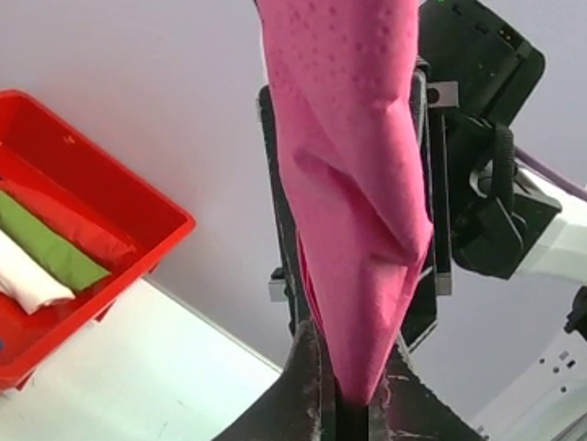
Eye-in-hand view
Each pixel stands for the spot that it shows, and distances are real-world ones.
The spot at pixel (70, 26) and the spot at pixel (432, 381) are 69 centimeters apart.
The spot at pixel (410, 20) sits 8 centimeters from the camera.
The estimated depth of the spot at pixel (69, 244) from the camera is 77 centimeters.
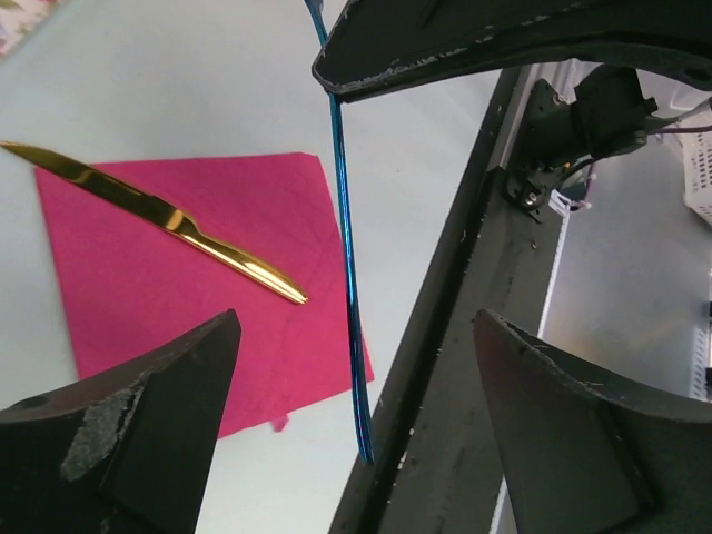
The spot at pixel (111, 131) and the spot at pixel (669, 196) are 81 centimeters apart.
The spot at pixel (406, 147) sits 43 centimeters from the camera.
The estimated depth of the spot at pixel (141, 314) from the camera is 28 centimeters.
